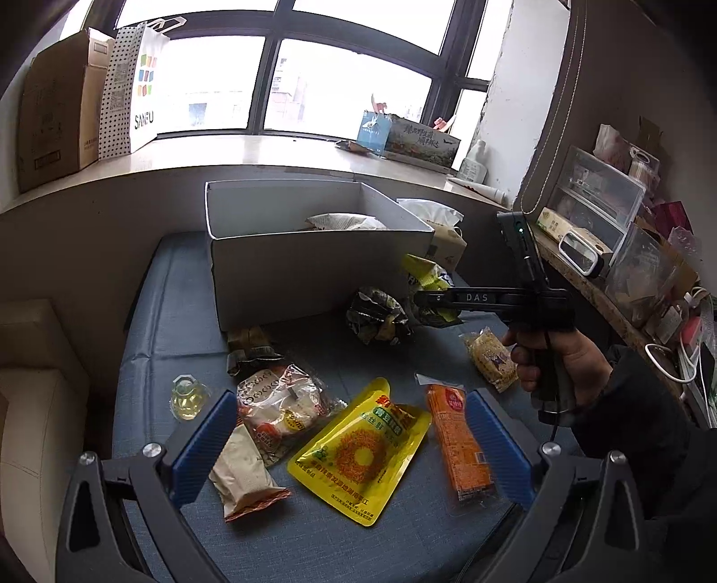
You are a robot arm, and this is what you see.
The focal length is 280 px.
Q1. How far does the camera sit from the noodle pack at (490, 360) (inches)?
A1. 13.1 in

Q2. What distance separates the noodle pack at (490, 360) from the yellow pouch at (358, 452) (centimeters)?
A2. 22.2 cm

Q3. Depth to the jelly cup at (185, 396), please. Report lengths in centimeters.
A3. 20.5 cm

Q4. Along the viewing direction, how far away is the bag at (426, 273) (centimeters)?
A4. 32.3 cm

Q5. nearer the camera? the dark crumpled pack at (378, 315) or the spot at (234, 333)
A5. the spot at (234, 333)

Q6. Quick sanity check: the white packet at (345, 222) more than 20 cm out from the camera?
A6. yes

